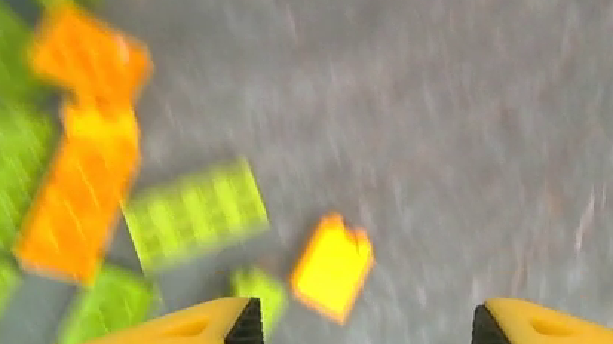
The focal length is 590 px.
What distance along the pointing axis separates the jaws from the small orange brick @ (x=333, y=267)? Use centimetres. Around 16.9cm to go.
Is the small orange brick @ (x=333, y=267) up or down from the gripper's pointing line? Move the gripper down.
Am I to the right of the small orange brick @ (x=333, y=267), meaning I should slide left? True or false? true
